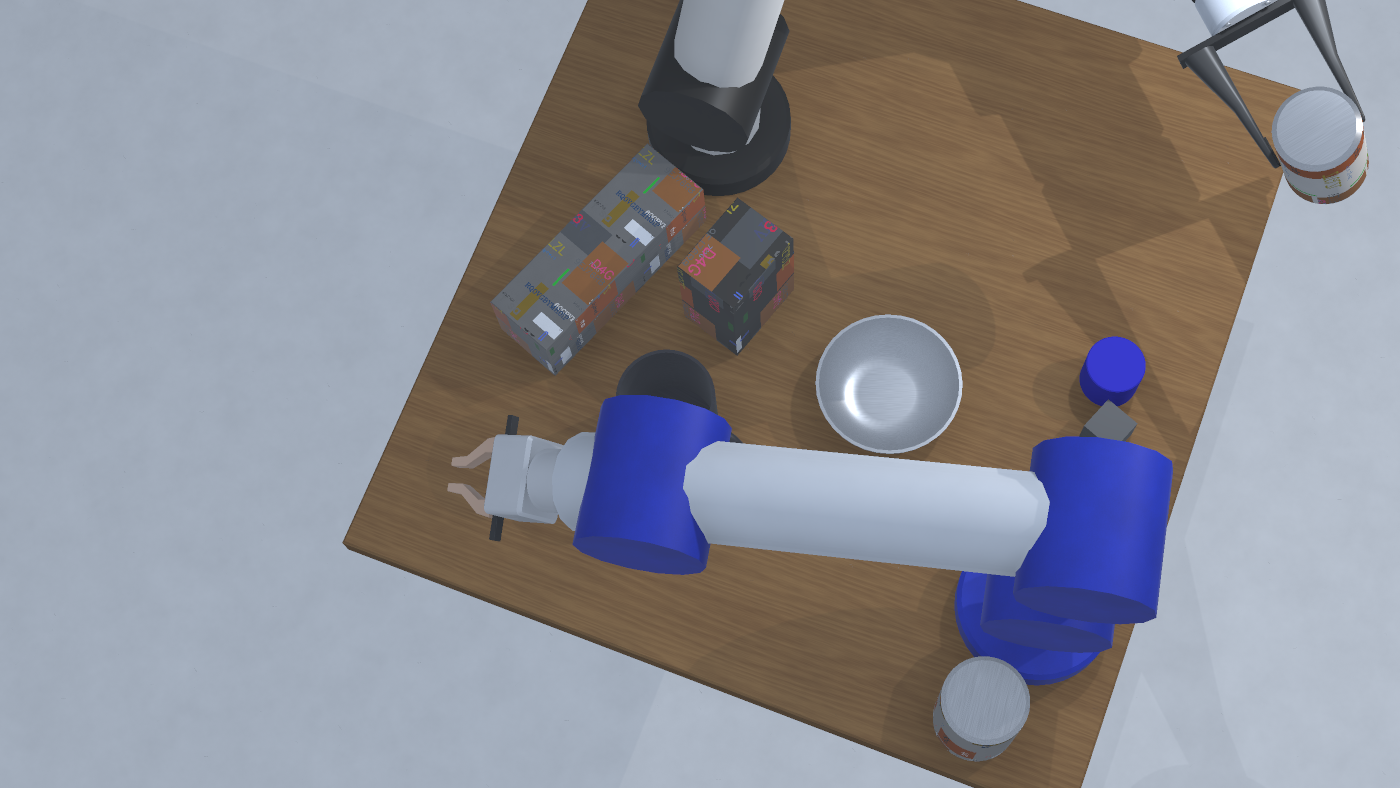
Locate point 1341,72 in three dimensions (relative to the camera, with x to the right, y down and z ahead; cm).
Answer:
(50.2, -25.2, 154.7)

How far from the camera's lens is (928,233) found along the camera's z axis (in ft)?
6.20

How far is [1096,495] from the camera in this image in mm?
1448

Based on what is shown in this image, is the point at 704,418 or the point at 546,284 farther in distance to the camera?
the point at 546,284

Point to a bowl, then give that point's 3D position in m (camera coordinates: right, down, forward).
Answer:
(889, 384), at (0.176, -0.009, 1.839)

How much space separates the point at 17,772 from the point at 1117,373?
166.5 centimetres

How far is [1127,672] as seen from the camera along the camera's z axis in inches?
104.30

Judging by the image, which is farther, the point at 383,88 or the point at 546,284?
the point at 383,88

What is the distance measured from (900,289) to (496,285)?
1.265 feet

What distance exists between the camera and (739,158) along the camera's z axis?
1.88 m

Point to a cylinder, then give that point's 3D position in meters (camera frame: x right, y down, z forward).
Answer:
[1112, 371], at (0.373, -0.020, 1.788)

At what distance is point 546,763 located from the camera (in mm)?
2648

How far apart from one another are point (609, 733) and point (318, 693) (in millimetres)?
403

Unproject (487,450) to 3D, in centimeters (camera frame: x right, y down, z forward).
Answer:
(-17.9, 4.8, 166.6)

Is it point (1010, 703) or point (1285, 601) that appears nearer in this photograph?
point (1010, 703)

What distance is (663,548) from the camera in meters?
1.51

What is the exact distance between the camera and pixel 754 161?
1.88m

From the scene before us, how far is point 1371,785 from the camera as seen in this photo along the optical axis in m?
2.59

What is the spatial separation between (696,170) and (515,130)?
1107 mm
